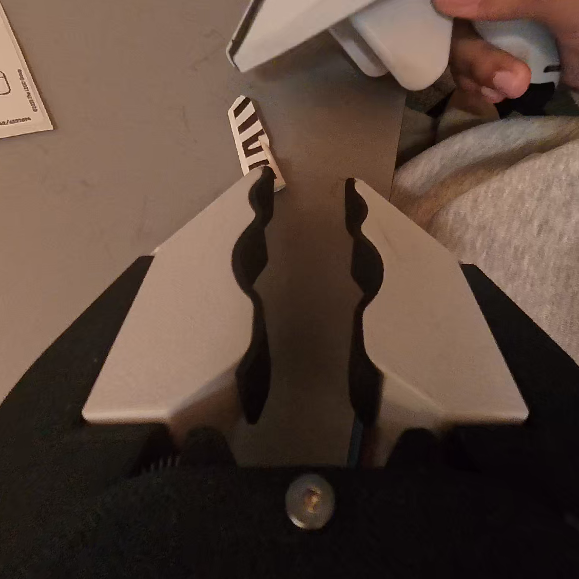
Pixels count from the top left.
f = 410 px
> Of pixel column 296, row 271 and pixel column 108, row 234, which is a longer way from the camera?
A: pixel column 108, row 234
B: pixel column 296, row 271
B
> Give me the depth of pixel column 40, row 216.
A: 53 mm
B: 34 mm
C: 83 mm
D: 130 mm
D
> What's the depth to pixel column 121, row 416?
A: 40 mm
B: 70 mm
B
> please estimate depth for pixel column 64, row 65
A: 82 mm
B: 379 mm
C: 136 mm
D: 227 mm
C
